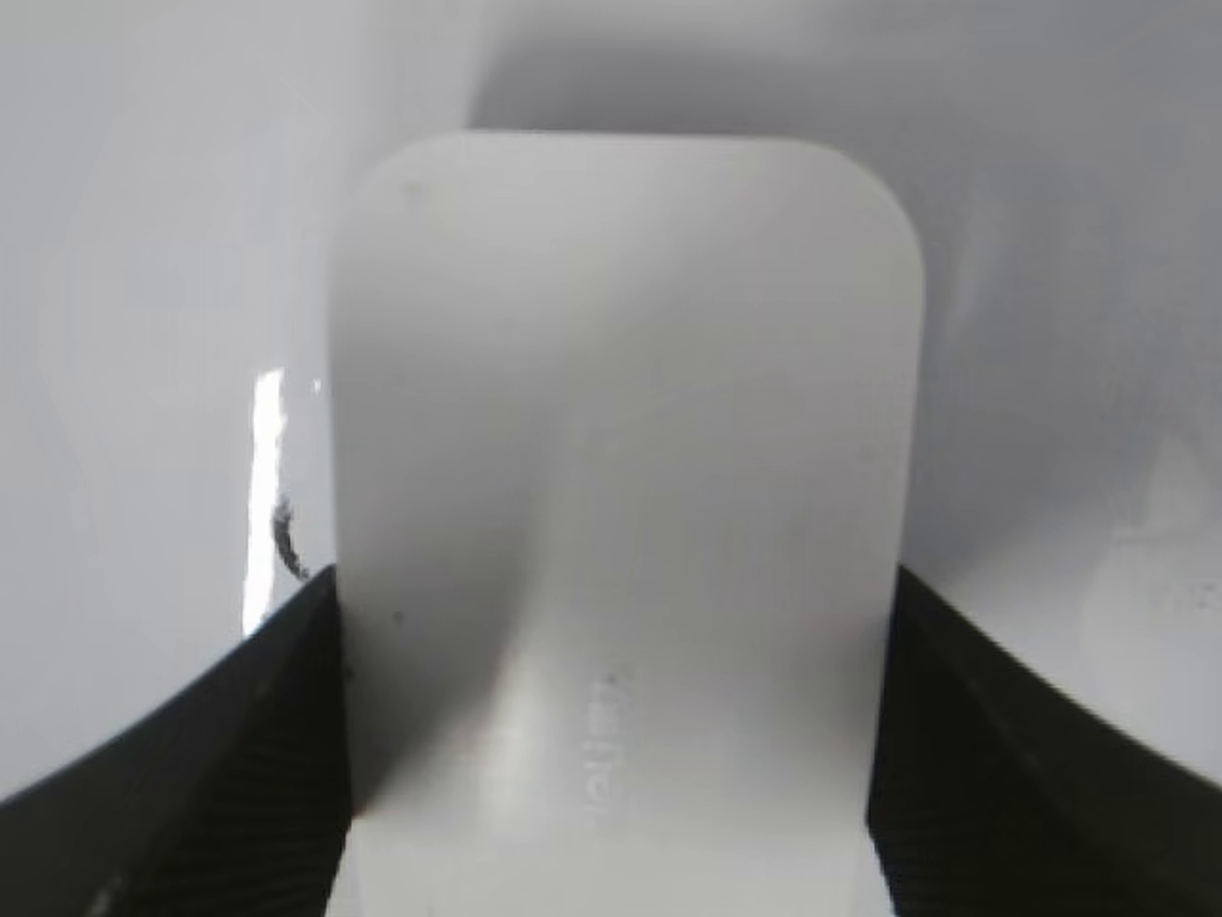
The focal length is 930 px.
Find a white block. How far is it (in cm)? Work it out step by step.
Pixel: (623, 516)
Edges: (338, 524), (902, 524)
Size in pixels = 902 - 338 = 564 px
Actual size ≈ 6.0 cm
Distance = focal length * actual size / size in pixels = 930 * 6.0 / 564 = 9.9 cm
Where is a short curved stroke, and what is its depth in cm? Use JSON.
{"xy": [287, 543], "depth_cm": 17.3}
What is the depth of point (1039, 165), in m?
0.125
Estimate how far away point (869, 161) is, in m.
0.130
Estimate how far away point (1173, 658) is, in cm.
13.9
